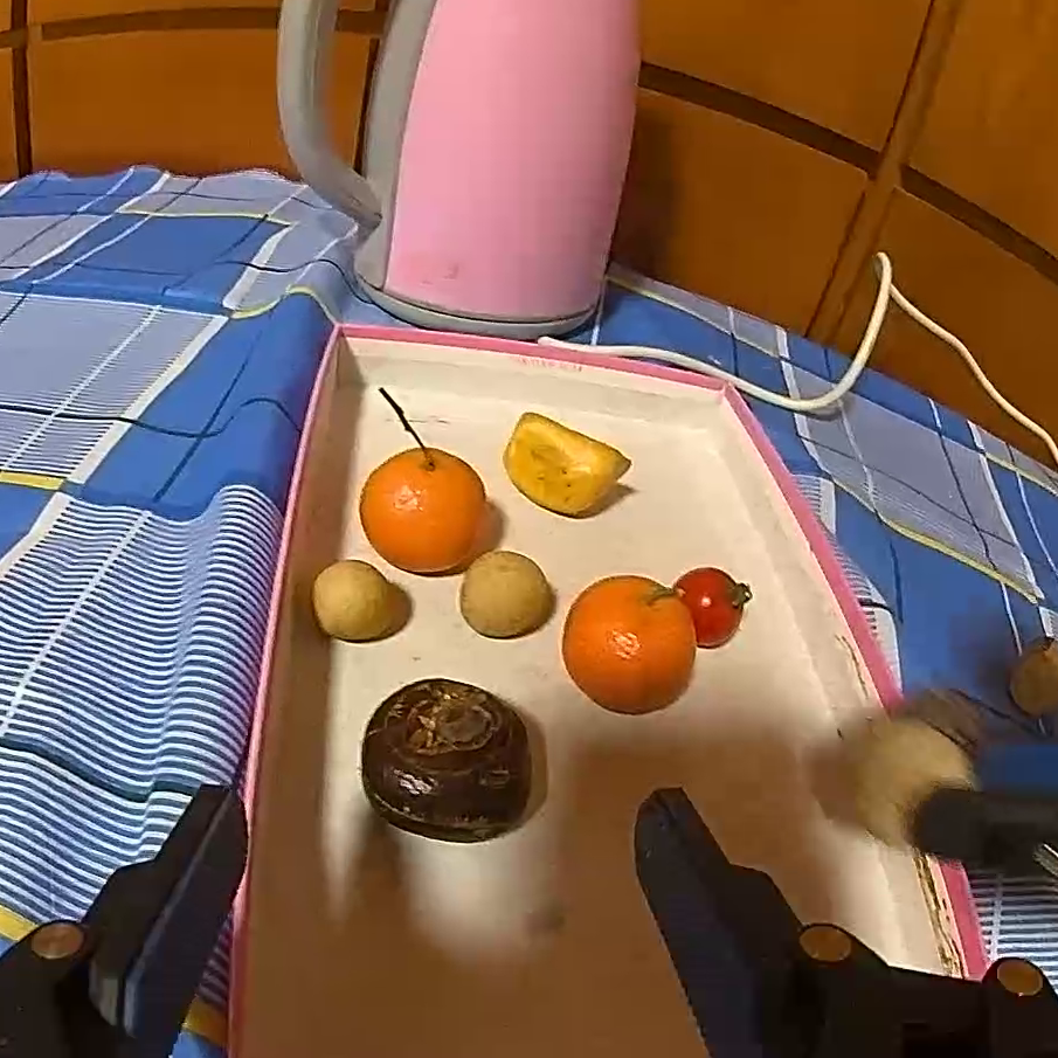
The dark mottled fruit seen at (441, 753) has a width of 41 mm.
